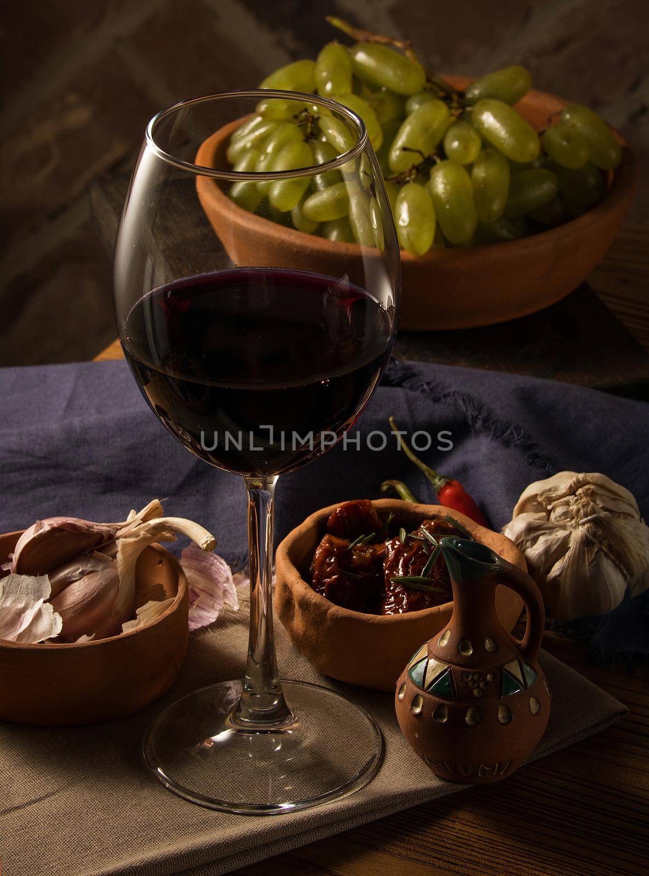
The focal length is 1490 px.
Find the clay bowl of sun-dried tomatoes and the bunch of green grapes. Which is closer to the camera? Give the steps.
Clay bowl of sun-dried tomatoes: pixel (375, 586), depth ≈ 50.7 cm
Bunch of green grapes: pixel (419, 151), depth ≈ 66.3 cm
Compare the depths: 50.7 < 66.3
Answer: clay bowl of sun-dried tomatoes
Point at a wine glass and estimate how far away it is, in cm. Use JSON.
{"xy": [257, 390], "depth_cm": 42.8}
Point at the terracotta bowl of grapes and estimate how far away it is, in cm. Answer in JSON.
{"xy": [444, 269], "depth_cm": 66.2}
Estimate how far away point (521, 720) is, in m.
0.450
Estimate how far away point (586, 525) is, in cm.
53.3
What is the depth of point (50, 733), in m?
0.483
